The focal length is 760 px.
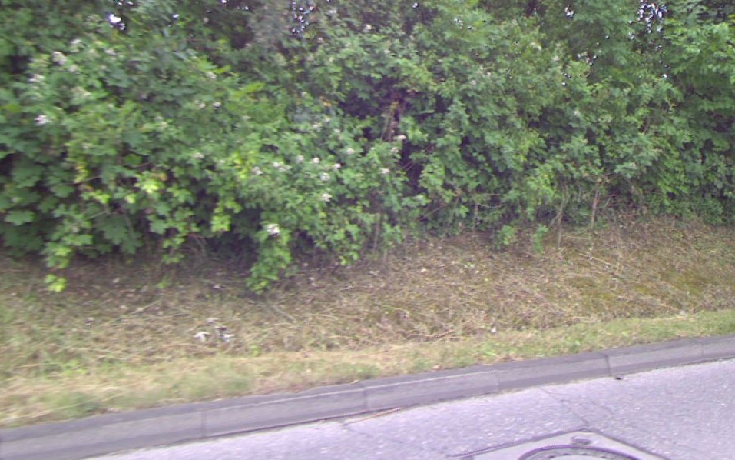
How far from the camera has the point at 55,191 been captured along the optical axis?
5.79 metres

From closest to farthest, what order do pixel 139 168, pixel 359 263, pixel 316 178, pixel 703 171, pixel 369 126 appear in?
pixel 139 168 → pixel 316 178 → pixel 359 263 → pixel 369 126 → pixel 703 171

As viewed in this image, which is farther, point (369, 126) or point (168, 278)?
point (369, 126)

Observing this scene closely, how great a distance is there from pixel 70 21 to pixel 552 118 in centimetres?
543

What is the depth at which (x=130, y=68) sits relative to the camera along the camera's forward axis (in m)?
6.43

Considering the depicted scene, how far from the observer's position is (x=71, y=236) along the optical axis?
568 cm

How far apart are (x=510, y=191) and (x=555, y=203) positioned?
1.01m

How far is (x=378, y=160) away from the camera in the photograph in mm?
7686

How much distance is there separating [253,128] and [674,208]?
586 centimetres

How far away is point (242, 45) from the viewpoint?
23.9 feet

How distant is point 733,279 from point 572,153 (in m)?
2.38

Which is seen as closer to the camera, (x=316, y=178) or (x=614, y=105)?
(x=316, y=178)

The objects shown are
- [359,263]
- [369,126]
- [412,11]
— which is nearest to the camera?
[359,263]

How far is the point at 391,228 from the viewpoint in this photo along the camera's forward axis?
25.8 ft

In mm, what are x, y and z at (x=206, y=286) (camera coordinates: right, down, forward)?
(-1363, 454, 6589)

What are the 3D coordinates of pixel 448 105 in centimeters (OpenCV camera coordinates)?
(84, -122, 767)

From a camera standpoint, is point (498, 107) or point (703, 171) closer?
point (498, 107)

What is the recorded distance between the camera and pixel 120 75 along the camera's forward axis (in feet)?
20.3

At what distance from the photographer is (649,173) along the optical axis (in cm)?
960

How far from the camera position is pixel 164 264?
6.66m

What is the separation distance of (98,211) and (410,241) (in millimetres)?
2987

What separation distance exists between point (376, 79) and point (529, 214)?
2.39 m

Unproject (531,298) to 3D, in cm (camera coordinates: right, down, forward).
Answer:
(162, 64, 740)
